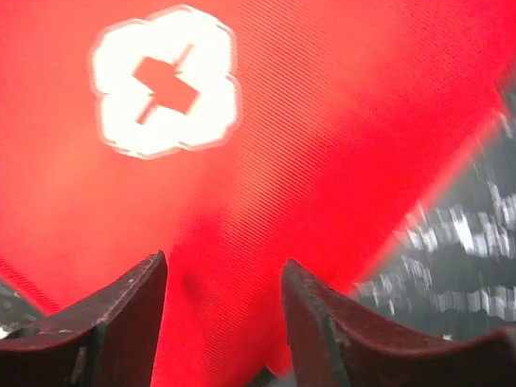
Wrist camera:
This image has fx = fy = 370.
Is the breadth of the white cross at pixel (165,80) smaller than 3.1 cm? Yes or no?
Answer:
no
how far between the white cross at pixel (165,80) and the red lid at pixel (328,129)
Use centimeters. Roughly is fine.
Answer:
7 cm
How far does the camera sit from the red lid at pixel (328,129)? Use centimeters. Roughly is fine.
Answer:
16 cm
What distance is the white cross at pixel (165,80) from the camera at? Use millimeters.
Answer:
164 mm
